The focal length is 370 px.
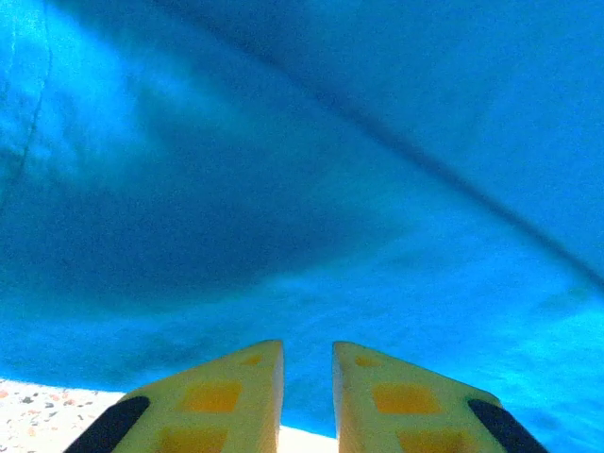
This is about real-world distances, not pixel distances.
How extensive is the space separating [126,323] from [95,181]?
0.04 metres

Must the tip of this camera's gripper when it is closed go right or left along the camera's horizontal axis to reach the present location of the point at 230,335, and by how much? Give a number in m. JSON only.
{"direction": "left", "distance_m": 0.024}

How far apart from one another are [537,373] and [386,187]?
0.12 meters

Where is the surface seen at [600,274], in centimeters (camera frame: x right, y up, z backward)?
(11.4, -1.8, -13.8)

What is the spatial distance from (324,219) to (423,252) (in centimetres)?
3.6

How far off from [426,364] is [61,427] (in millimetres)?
127

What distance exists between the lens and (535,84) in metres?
0.10

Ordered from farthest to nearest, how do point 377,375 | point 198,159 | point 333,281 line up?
point 333,281
point 198,159
point 377,375

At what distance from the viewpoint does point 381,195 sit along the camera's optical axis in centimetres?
10.7

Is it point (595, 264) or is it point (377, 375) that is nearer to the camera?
point (377, 375)

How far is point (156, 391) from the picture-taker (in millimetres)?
66

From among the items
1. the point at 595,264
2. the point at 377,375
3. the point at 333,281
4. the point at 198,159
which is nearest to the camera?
the point at 377,375

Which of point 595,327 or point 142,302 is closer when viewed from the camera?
point 142,302

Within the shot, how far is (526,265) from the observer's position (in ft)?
0.42

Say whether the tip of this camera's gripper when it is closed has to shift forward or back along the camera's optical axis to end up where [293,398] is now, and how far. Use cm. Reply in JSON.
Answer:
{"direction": "forward", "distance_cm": 3.8}

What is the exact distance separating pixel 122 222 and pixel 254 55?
0.05 meters

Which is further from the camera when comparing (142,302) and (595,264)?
(595,264)

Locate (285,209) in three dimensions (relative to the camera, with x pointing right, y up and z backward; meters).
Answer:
(-0.005, 0.005, -0.103)

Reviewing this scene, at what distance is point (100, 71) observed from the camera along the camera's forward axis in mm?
82

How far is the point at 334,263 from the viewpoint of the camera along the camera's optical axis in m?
0.11

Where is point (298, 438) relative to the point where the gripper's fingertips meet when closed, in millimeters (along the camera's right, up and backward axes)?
(-3, -48, -48)

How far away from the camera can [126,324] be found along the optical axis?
4.18 inches

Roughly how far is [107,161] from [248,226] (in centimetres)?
3.9

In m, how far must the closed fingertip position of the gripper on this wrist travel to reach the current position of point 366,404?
0.03

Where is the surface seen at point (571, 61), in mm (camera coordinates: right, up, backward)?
(77, 47, -104)

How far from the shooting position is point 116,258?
9.8 cm

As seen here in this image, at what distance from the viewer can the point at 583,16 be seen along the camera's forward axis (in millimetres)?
100
